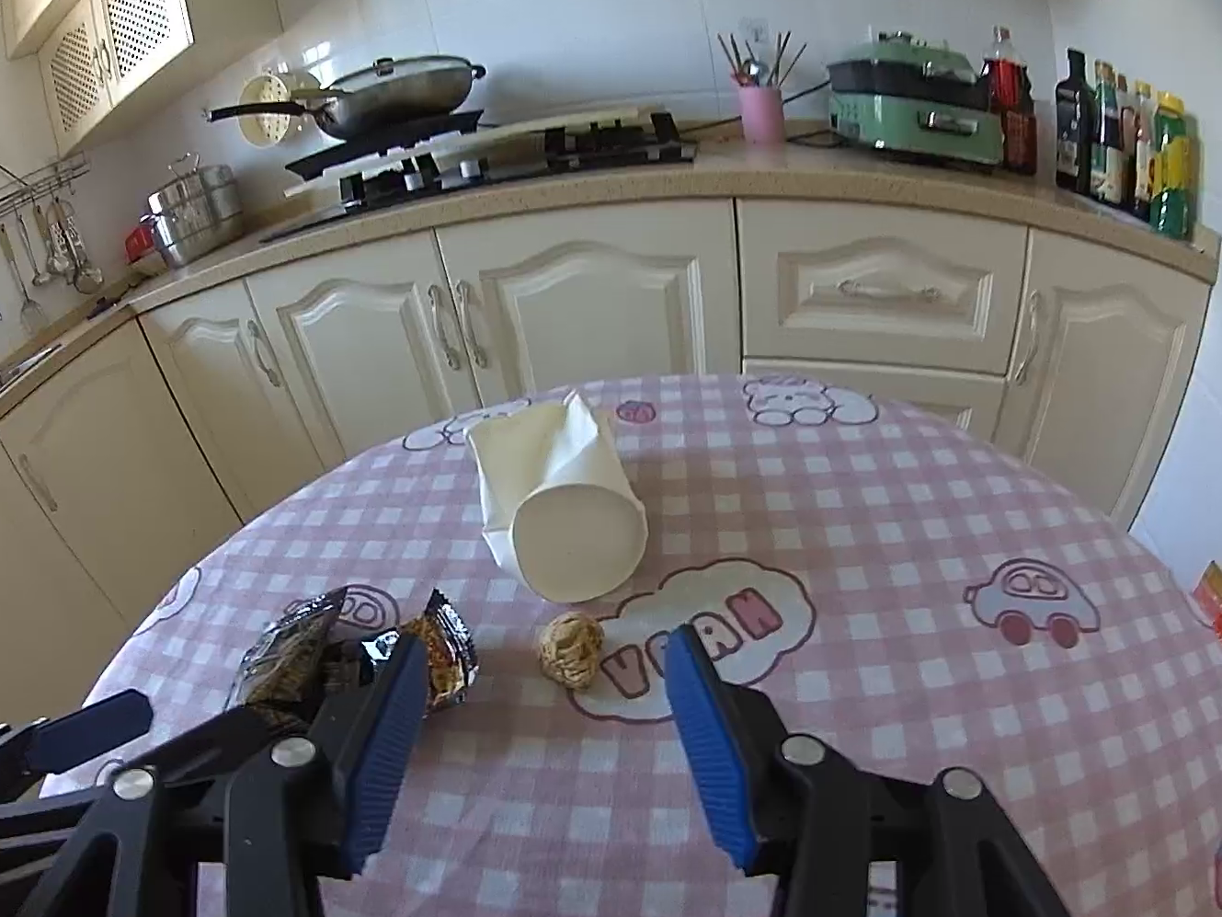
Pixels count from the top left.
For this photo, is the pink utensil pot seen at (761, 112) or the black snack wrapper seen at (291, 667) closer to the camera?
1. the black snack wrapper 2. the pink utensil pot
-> 1.
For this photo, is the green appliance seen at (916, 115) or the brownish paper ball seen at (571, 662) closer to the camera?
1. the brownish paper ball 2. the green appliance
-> 1.
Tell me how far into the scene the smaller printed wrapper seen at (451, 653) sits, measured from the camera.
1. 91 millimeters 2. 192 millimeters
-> 2.
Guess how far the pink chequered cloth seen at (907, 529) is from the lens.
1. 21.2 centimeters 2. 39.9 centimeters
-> 1.
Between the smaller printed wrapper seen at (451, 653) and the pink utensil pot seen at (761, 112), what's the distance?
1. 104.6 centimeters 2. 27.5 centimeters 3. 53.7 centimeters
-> 1.
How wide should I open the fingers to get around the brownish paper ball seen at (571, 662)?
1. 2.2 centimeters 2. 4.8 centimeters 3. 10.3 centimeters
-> 1.
